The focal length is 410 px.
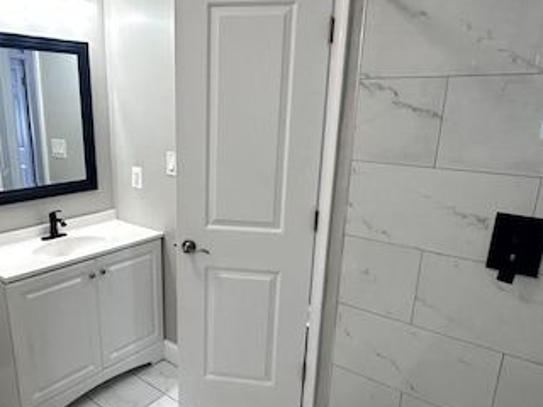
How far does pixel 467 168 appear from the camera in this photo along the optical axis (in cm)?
134

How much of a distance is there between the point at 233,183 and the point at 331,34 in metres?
0.66

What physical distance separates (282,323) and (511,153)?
105 centimetres

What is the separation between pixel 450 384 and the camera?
4.72 feet

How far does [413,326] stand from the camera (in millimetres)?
1483

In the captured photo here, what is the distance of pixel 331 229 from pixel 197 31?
0.93 metres

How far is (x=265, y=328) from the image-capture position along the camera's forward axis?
182 centimetres

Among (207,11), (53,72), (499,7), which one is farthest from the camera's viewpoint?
(53,72)

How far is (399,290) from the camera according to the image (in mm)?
1493

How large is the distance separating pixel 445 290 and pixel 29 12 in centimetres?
214

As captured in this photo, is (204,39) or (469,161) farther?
(204,39)

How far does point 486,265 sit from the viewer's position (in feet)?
4.41

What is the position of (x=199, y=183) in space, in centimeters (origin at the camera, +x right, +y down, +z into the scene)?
(-32, -8, 173)

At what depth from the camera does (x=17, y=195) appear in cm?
193

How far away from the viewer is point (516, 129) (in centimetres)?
126

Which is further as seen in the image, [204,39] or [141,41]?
[141,41]

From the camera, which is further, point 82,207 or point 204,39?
point 82,207

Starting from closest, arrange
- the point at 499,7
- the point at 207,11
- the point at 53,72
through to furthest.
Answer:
the point at 499,7, the point at 207,11, the point at 53,72

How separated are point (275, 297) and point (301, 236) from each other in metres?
0.30

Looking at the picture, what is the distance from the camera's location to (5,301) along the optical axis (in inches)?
62.0

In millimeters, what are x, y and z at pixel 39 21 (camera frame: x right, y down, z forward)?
(-1148, -891, 1931)

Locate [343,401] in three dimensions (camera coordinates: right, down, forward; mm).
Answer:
(273, 802, 1679)

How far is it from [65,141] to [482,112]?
190 centimetres
